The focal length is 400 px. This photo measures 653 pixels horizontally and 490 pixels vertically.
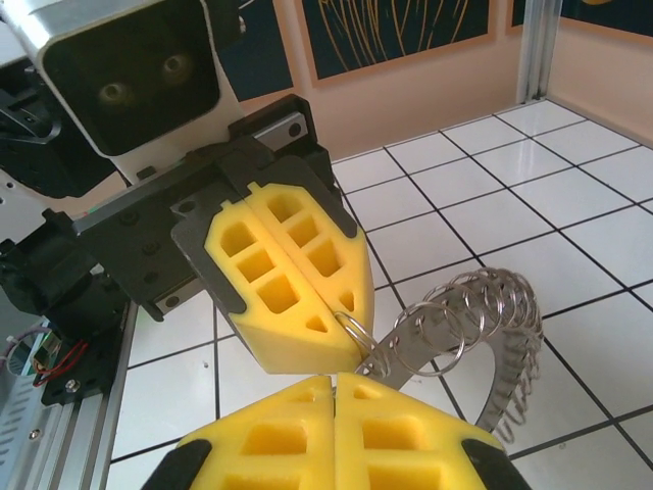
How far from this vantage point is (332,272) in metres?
0.13

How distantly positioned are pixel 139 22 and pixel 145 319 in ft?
1.46

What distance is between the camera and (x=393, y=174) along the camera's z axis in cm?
61.3

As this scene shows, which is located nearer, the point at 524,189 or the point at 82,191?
the point at 82,191

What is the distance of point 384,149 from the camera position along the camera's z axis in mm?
677

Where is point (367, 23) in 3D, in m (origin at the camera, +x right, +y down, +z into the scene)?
(0.067, -0.362, 0.643)

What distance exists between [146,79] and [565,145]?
62.4cm

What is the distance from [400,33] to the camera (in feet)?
2.17

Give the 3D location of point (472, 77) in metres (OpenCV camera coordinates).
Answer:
(0.268, -0.314, 0.731)

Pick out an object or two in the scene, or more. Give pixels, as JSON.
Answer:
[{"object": "keyring", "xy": [419, 346]}]

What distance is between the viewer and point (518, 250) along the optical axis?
1.452 feet

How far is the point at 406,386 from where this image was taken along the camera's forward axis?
0.35m

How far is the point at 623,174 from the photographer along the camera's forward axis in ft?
1.66

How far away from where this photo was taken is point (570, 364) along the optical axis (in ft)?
1.09

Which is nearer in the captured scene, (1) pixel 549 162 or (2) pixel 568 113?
(1) pixel 549 162

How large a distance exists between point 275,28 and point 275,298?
2.008 ft

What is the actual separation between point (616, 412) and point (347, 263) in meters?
0.30

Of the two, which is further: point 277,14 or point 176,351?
point 277,14
